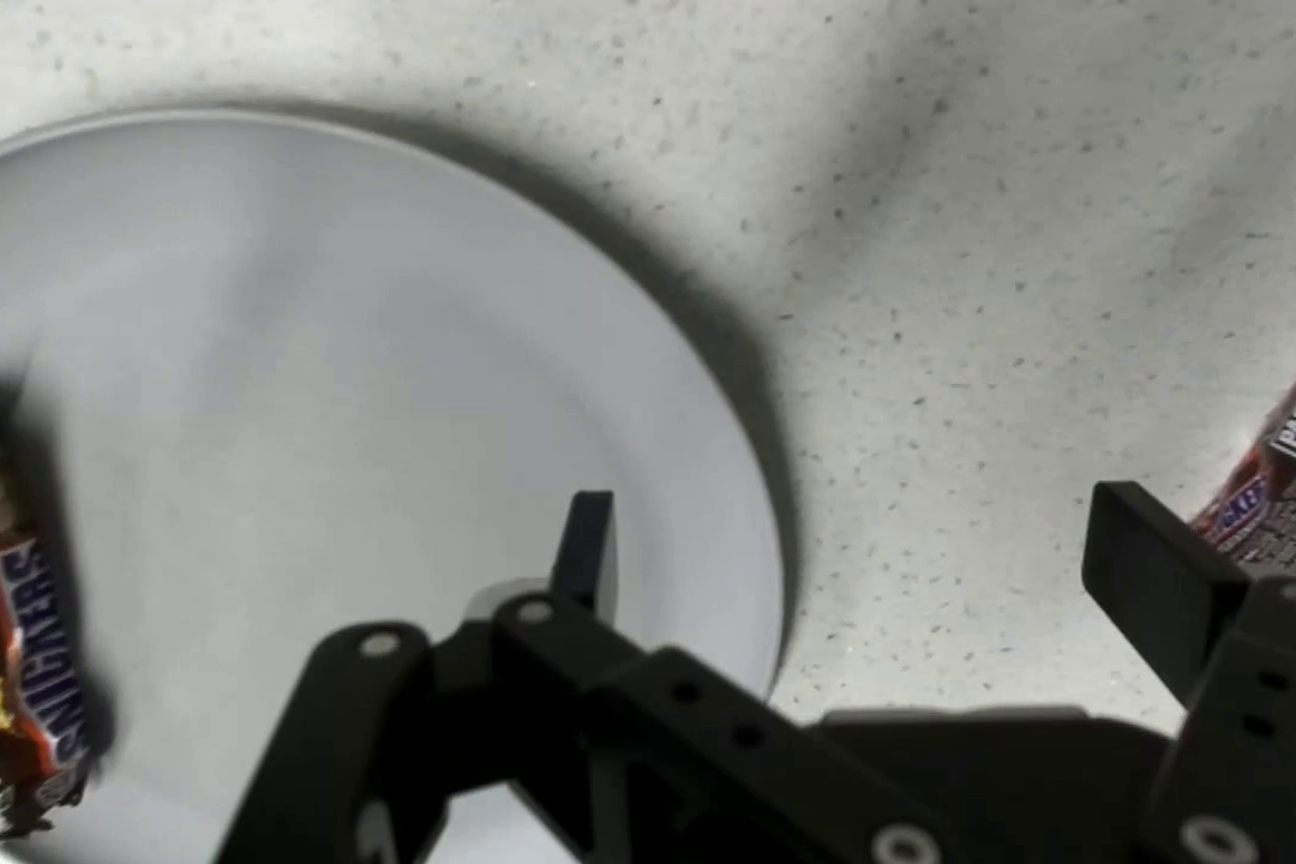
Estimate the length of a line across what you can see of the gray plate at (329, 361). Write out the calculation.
Actual size ≈ 18.1 cm
Edges: (59, 508), (707, 374)
Apparent size = sqrt((707 - 59)^2 + (508 - 374)^2) = 662 px
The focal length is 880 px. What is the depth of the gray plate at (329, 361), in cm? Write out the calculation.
Depth = focal length * actual size / apparent size = 880 * 18.1 / 662 = 24.1 cm
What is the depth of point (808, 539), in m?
0.256
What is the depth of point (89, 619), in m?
0.253
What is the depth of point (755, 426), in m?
0.241
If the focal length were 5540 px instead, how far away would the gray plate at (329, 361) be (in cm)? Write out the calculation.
Depth = focal length * actual size / apparent size = 5540 * 18.1 / 662 = 151.5 cm
